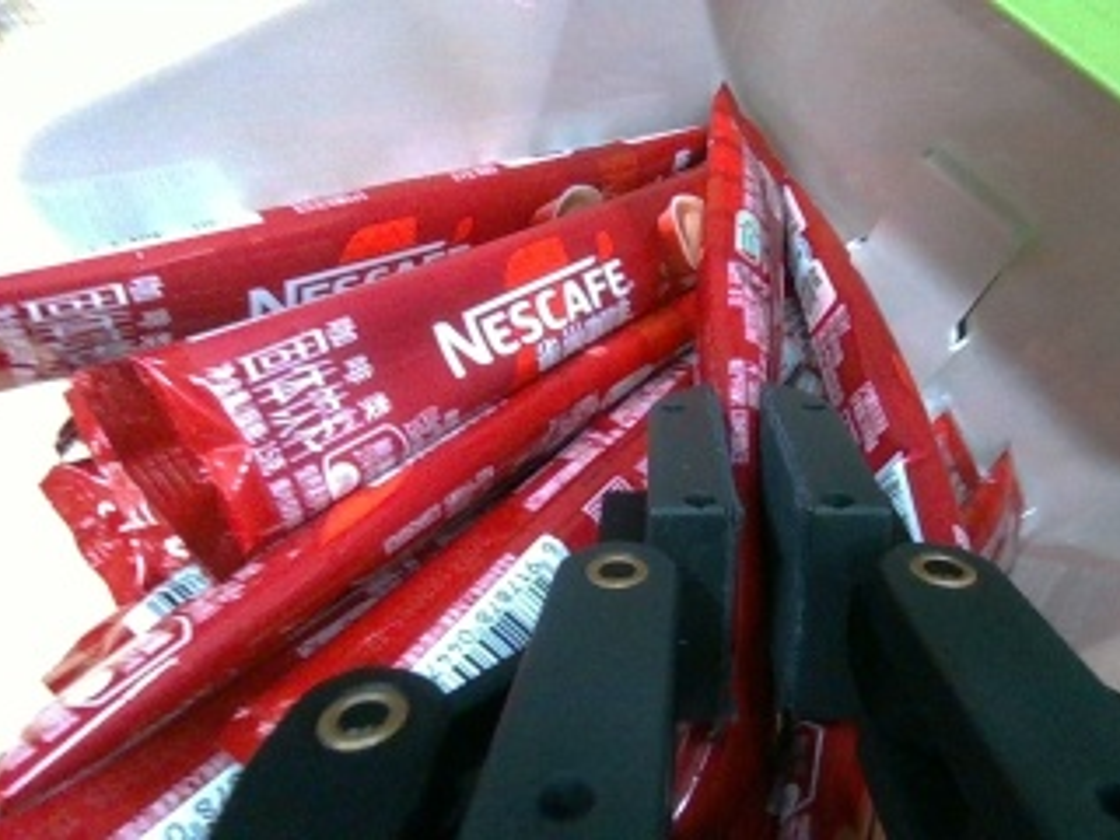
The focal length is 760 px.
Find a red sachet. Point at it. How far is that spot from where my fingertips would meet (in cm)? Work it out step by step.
Where the fingertips would meet: at (720, 463), depth: about 11.2 cm
Red sachet: at (257, 418), depth: about 9.0 cm
Ahead = object depth - fingertip depth = 9.0 - 11.2 = -2.2 cm
Right of the fingertips: about -5.7 cm
Down from the fingertips: about -0.7 cm
Straight-line distance = sqrt(ahead^2 + right^2 + down^2) = sqrt((-2.2)^2 + (-5.7)^2 + (-0.7)^2) = 6.1 cm
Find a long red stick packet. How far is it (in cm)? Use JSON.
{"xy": [225, 631], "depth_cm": 8.5}
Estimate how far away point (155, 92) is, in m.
0.094
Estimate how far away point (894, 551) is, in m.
0.074
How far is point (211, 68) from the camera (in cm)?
9.7
